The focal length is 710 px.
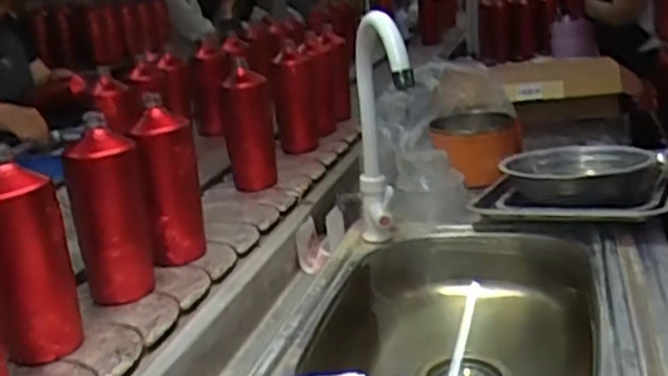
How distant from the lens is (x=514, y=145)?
1.345 m

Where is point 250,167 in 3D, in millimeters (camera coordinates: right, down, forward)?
(-137, -34, 1161)

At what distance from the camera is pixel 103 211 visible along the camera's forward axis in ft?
2.585

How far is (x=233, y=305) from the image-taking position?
2.612 ft

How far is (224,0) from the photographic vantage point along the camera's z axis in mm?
2567

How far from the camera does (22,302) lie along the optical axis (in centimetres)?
69.9

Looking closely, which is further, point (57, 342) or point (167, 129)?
point (167, 129)

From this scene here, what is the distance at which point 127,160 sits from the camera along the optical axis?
2.634 ft

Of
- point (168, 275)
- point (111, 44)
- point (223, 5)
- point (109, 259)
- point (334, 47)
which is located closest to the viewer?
point (109, 259)

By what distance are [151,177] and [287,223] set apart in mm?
217

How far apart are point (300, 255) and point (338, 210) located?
9.3 centimetres

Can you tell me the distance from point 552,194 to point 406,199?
21.9 cm

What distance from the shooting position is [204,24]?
2677mm

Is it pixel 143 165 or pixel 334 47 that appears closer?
pixel 143 165

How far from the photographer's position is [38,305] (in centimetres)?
69.8

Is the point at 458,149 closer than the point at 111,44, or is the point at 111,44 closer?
the point at 458,149

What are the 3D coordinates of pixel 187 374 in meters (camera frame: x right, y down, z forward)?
(-0.143, 0.180, 0.689)

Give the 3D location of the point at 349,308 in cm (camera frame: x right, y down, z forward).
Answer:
(2.2, 16.6, 98.1)

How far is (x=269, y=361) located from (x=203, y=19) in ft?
7.120

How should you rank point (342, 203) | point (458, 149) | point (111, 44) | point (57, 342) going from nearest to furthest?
1. point (57, 342)
2. point (342, 203)
3. point (458, 149)
4. point (111, 44)

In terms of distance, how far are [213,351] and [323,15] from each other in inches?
60.55

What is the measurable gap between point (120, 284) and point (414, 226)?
41.7 centimetres

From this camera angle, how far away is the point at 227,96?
1.099 m
